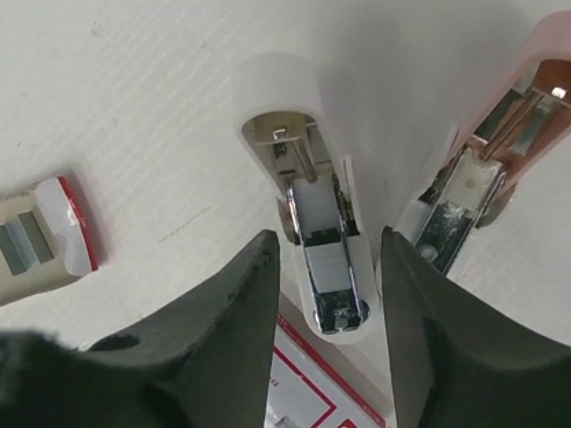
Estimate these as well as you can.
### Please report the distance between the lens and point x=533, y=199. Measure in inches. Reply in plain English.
Around 7.1 inches.

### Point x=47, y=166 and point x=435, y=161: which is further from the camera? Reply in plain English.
Point x=47, y=166 is farther.

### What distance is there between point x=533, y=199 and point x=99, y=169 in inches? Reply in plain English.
I get 6.2 inches.

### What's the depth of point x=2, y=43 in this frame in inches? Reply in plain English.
I'd estimate 8.0 inches.

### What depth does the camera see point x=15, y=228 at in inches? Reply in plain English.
The depth is 8.1 inches.

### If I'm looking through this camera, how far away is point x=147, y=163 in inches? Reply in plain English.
About 7.9 inches.

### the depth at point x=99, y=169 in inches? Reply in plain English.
About 8.1 inches from the camera.

